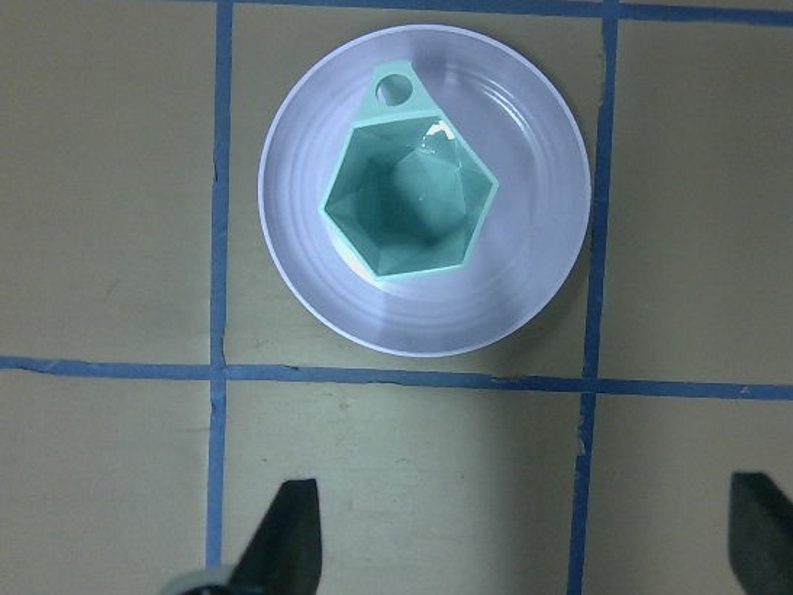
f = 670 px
[request] I'm wondering whether the plate is less wide than 9.7 cm. (Y/N)
[reply] N
[request] What's the range from the camera to the cup?
[reply] 42.8 cm
[request] i need the depth for the plate
[reply] 42.5 cm
